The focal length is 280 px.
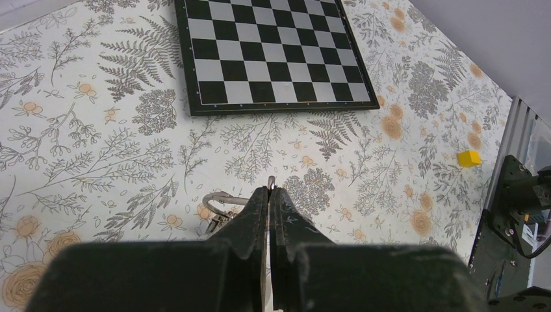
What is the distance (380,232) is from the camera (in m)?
0.42

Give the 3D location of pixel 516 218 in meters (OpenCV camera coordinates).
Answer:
(0.454, 0.112, 0.523)

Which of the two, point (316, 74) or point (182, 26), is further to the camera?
point (316, 74)

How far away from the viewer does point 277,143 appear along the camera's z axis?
0.41 metres

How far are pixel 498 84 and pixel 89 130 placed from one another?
0.88 meters

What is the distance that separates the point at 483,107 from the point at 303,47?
46.6 cm

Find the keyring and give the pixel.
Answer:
[219,200]

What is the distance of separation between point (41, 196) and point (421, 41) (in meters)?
0.74

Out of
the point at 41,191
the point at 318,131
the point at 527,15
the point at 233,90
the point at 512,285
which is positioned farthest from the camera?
the point at 527,15

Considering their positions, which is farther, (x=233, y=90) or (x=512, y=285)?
(x=512, y=285)

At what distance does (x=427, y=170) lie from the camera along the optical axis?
1.643 feet

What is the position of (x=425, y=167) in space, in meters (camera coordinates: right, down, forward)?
(0.270, 0.015, 0.502)

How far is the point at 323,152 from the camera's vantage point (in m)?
0.43

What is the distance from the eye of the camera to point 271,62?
1.410 ft

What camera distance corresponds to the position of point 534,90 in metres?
0.68

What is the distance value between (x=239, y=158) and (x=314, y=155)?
0.12m

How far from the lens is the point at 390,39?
597 mm

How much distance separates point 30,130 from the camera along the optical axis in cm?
30.4
